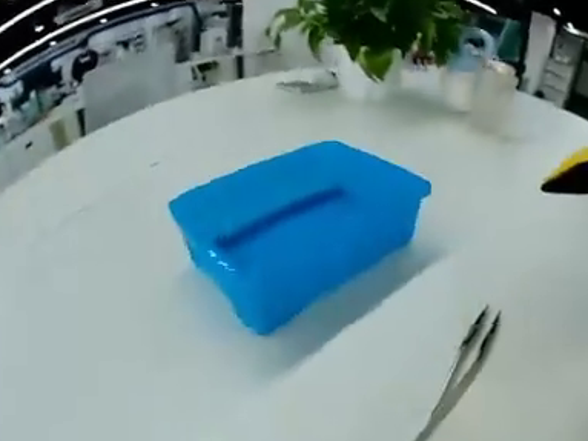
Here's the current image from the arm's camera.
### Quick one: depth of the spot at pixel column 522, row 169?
Approximately 40.0 cm

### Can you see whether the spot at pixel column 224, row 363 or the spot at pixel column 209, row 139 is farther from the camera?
The spot at pixel column 209, row 139

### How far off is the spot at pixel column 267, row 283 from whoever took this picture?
Approximately 17.6 cm

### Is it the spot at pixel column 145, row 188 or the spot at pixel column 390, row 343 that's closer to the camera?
The spot at pixel column 390, row 343

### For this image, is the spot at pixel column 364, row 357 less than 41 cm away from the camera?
Yes

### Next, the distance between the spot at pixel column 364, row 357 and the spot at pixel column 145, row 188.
Approximately 35.3 cm

